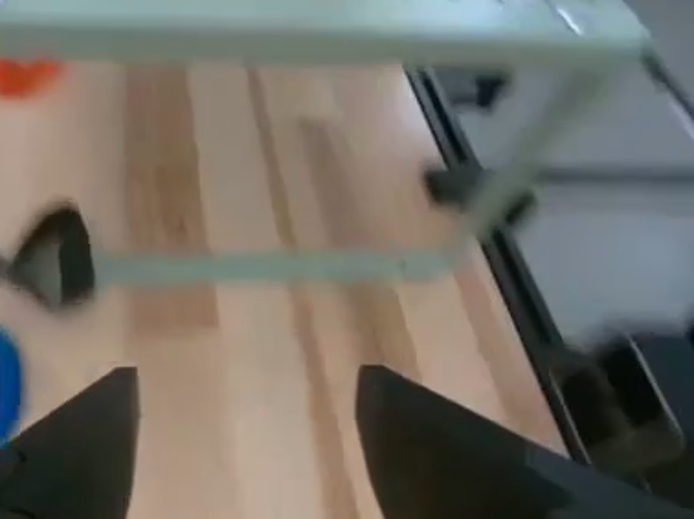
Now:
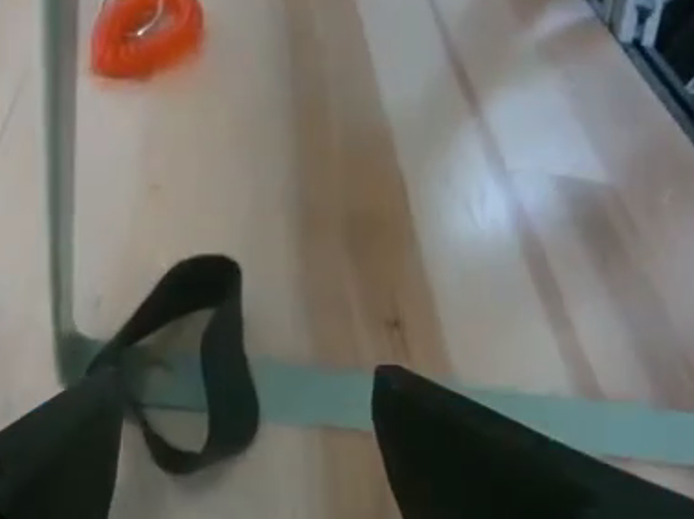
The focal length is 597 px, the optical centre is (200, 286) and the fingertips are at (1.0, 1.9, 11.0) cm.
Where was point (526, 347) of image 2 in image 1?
[256, 226]
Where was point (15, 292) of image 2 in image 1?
out of view
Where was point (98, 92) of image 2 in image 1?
out of view
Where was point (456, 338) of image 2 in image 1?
[214, 228]
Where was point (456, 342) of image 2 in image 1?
[214, 230]
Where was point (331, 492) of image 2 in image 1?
[136, 313]
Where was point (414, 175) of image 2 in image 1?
[202, 134]
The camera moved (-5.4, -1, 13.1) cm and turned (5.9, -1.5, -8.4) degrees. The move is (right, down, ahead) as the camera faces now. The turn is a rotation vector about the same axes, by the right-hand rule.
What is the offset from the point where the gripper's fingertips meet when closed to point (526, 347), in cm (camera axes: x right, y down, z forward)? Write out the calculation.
Match in image 1: (256, 226)
Lens distortion: small
With the camera's turn undone = (256, 226) rotated by (-5.9, 1.5, 8.4) degrees = (275, 297)
Parallax in x = 275 - 526 = -251 px
Pixels from centre = 275 - 200 = 75 px
Depth = (focal length · move right - pixels from centre · move ahead) / parallax = (597 · (-5.4) - 75 · 13.1) / (-251) = (-3223.8 - 982.5) / (-251) = -4206.3 / (-251) = 16.8 cm
Right of the camera = (x - centre x) · depth / focal length = (526 - 200) · 16.8 / 597 = 9.2 cm
Down from the camera = (y - centre y) · depth / focal length = (347 - 286) · 16.8 / 597 = 1.7 cm
From the fingertips = (right, down, depth) - fingertips = (9.2, 1.7, 16.8) - (1.0, 1.9, 11.0) = (8.2, -0.2, 5.8) cm
If I closed now, would that point be between the fingertips? no
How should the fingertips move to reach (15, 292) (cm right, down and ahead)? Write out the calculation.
Match in image 1: out of view, so can't triangulate
Estimated depth ≈ 15.0 cm
Right of the camera = (x - centre x) · depth / focal length = (15 - 200) · 15.0 / 597 = -4.6 cm
Down from the camera = (y - centre y) · depth / focal length = (292 - 286) · 15.0 / 597 = 0.2 cm
From the fingertips = (right, down, depth) - fingertips = (-4.6, 0.2, 15.0) - (1.0, 1.9, 11.0) = (-5.6, -1.7, 4.0) cm
If I closed now, would that point be between the fingertips? no
